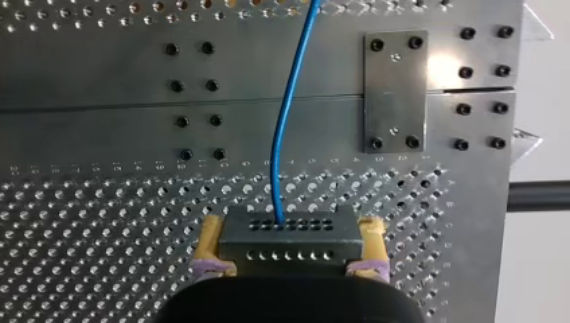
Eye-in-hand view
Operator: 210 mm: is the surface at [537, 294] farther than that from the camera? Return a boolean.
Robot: True
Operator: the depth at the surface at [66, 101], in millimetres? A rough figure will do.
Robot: 362 mm
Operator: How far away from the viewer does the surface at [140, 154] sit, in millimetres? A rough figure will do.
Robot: 371 mm
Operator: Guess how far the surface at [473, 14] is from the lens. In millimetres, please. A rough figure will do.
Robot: 324 mm
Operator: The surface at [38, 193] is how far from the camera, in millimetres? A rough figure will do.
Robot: 389 mm
